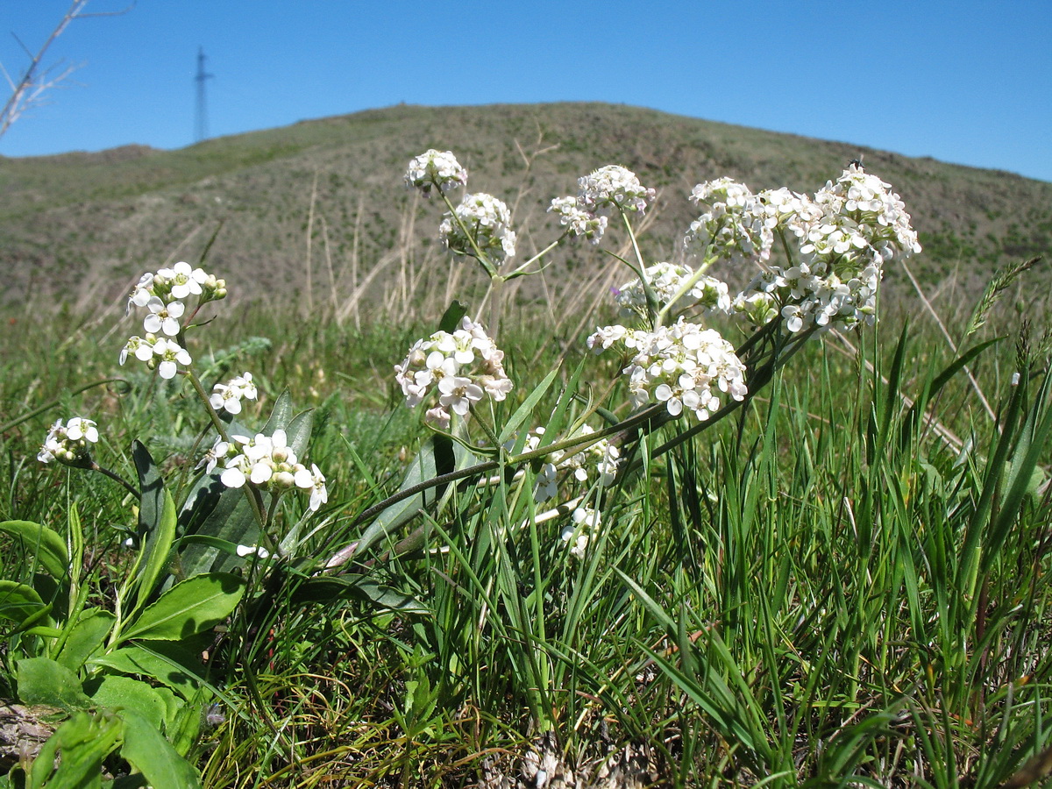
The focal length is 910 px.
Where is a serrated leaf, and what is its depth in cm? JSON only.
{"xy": [188, 608], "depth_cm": 24.0}
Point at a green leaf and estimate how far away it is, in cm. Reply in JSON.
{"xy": [152, 522], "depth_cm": 26.5}
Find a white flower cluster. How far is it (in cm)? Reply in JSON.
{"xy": [830, 252], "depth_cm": 24.8}
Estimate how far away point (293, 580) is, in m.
0.262
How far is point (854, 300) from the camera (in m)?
0.252
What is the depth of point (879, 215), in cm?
25.4
